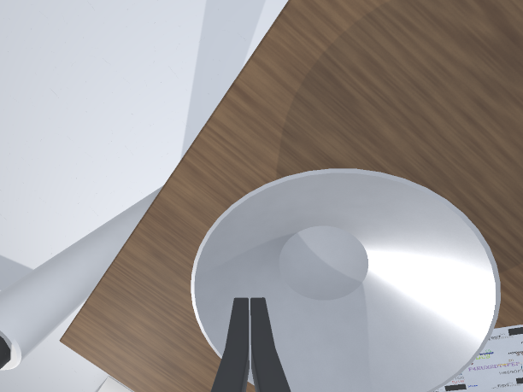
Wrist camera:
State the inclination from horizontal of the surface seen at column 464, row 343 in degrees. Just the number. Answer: 50
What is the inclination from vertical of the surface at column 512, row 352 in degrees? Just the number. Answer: 90
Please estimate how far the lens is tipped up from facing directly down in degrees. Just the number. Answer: 21
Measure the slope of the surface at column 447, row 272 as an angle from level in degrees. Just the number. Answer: 43
